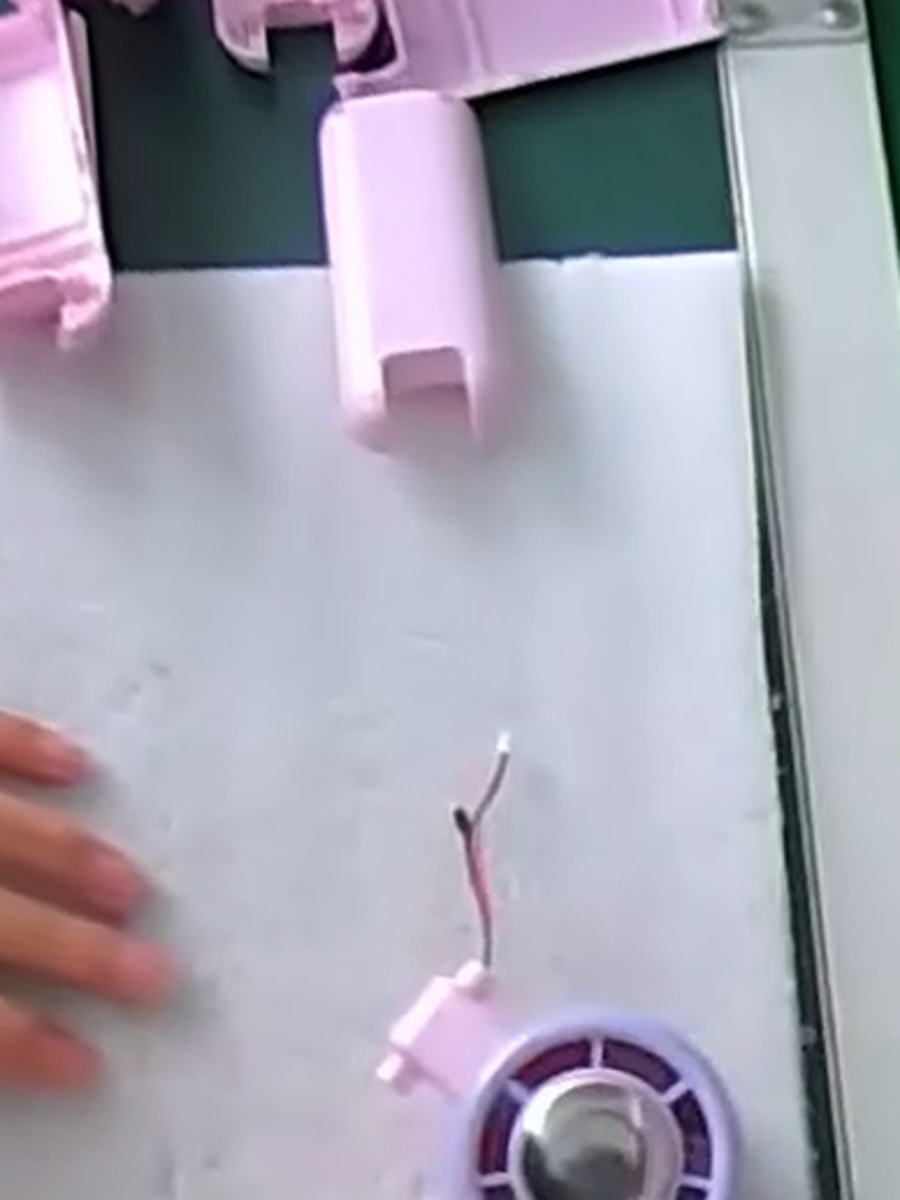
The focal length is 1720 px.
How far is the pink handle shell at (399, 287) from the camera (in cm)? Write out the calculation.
Edges: (444, 95), (476, 433)
Real span ≈ 8.6 cm
Span in pixels = √((476 − 444)² + (433 − 95)²) = 340 px
Distance = focal length × real span ÷ span in pixels = 1720 × 8.6 ÷ 340 = 43.5 cm
